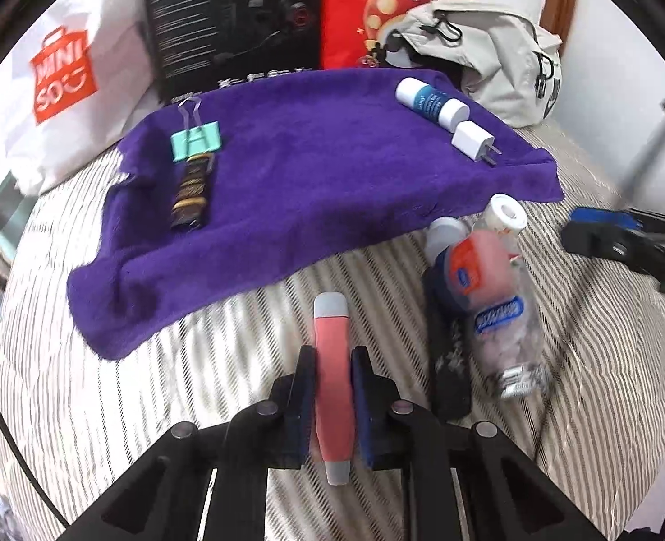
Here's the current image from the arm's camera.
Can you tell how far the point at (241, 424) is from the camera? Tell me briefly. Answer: Its depth is about 6.5 centimeters.
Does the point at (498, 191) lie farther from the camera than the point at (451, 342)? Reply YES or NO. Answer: YES
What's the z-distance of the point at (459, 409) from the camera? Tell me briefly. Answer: Somewhere near 10.4 centimeters.
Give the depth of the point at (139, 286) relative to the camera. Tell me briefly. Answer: The point at (139, 286) sits about 11.0 centimeters away.
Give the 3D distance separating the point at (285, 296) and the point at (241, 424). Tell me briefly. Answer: ~8.5 centimeters
